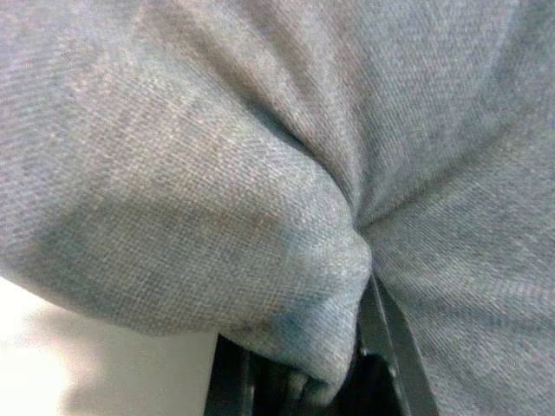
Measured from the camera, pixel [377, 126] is 2.6 inches away.
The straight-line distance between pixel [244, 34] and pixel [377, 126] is 1.1 inches.
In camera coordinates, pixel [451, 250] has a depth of 3.0 inches.
